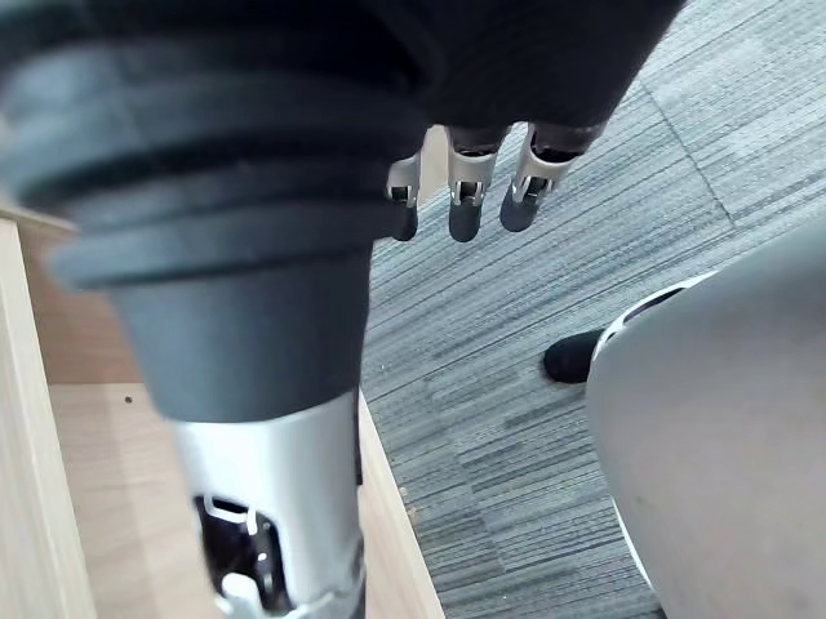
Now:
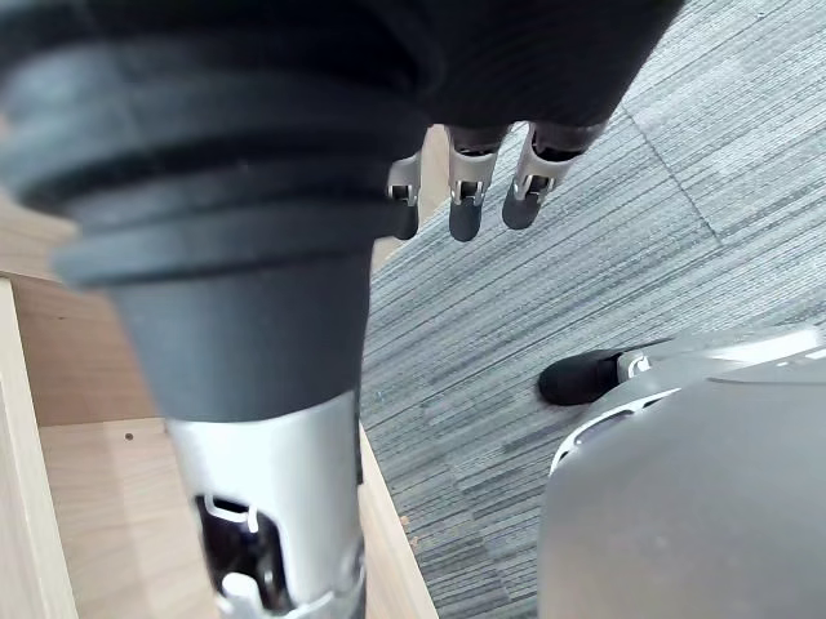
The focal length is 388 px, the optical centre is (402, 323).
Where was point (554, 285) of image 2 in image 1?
[564, 262]
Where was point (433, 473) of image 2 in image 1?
[433, 446]
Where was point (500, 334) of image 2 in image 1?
[507, 311]
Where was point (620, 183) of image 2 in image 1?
[635, 161]
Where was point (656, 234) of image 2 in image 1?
[669, 213]
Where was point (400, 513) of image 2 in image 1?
[399, 484]
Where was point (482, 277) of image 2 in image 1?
[490, 253]
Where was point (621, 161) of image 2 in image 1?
[637, 138]
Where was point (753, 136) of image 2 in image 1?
[771, 117]
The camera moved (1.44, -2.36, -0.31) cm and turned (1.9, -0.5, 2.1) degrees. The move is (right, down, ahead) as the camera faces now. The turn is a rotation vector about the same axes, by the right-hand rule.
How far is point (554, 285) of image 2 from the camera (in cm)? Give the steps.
Same point in image 1: (564, 262)
Lens distortion: small
Without the rotation = (564, 262) rotated by (-1.9, 0.5, -2.1) degrees = (565, 269)
Parallax in y = 269 - 285 = -16 px
Pixels from centre = 269 - 323 = -54 px
Depth = (focal length × move down - pixels from centre × move ahead) / parallax = (388 × (-2.36) - (-54) × (-0.31)) / (-16) = (-915.68 - 16.74) / (-16) = -932.42 / (-16) = 58.3 cm
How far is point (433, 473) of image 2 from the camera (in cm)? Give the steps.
Same point in image 1: (433, 446)
Lens distortion: small
Without the rotation = (433, 446) rotated by (-1.9, 0.5, -2.1) degrees = (442, 459)
Parallax in y = 459 - 473 = -14 px
Pixels from centre = 459 - 323 = 136 px
Depth = (focal length × move down - pixels from centre × move ahead) / parallax = (388 × (-2.36) - 136 × (-0.31)) / (-14) = (-915.68 - (-42.16)) / (-14) = -873.52 / (-14) = 62.4 cm
